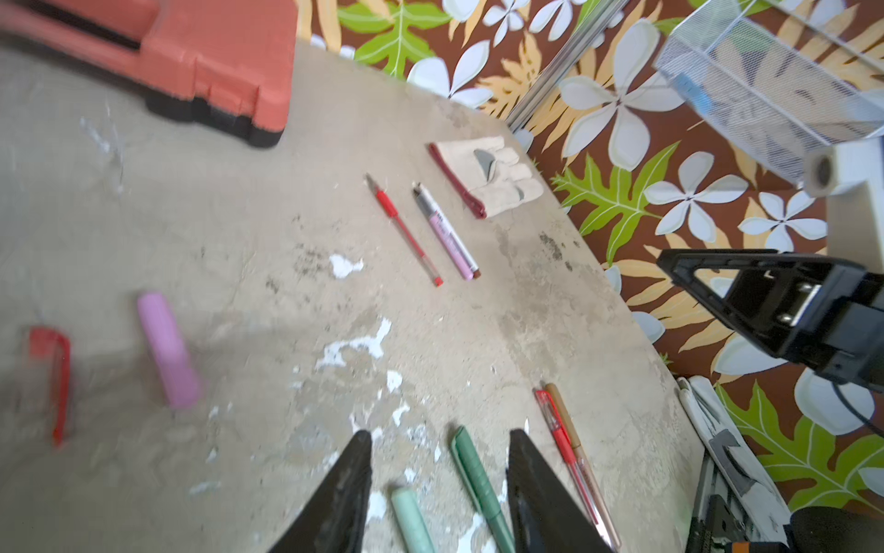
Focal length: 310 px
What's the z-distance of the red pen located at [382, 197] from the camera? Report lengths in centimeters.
The camera is 32.5 centimeters from the red pen located at [382, 197].

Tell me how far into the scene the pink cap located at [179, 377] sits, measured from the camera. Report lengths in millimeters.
154 millimeters, roughly.

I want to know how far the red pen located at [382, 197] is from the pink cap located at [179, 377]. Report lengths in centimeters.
Close to 22.2 centimeters.

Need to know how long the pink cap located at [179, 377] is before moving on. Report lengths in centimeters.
I'd guess 6.0 centimeters.

